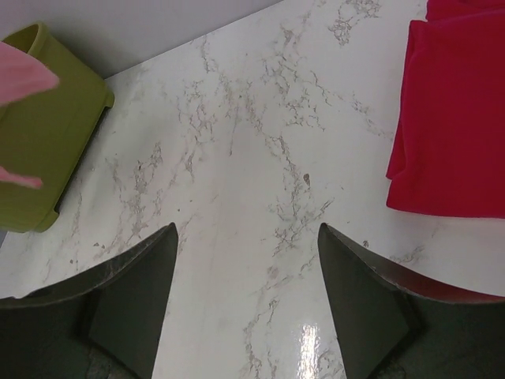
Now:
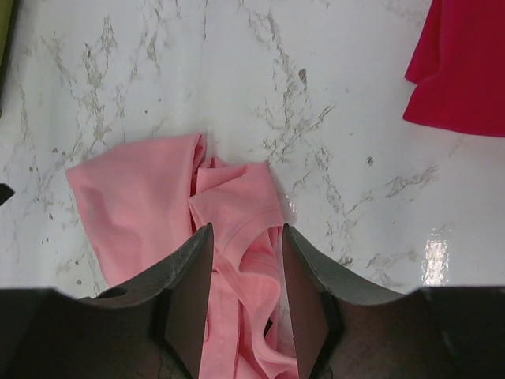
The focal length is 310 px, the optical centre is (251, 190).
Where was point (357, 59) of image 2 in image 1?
[348, 165]
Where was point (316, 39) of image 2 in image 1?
[316, 152]
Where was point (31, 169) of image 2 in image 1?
[71, 261]
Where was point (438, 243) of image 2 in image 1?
hidden
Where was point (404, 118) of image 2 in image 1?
[387, 205]
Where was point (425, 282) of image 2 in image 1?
hidden
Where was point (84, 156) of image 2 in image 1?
[120, 248]
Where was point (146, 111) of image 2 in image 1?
[178, 210]
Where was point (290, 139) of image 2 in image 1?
[298, 228]
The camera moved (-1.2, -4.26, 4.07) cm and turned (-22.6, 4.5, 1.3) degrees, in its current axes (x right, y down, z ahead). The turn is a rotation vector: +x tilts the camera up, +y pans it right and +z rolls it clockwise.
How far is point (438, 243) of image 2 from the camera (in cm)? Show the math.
Match in image 1: hidden, so can't triangulate
Depth by eye ~ 22.1 cm
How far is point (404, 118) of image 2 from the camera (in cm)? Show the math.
Match in image 1: (387, 205)
Lens distortion: small
With the camera's turn undone = (387, 205) rotated by (22.6, -4.5, -1.3) degrees = (365, 77)
Disparity in y = 77 - 118 = -41 px
Pixels from centre = 77 - 190 = -113 px
Depth = (focal length * move down - pixels from centre * move ahead) / disparity = (310 * (-4.26) - (-113) * 4.07) / (-41) = (-1320.6 - (-459.91)) / (-41) = -860.69 / (-41) = 21.0 cm
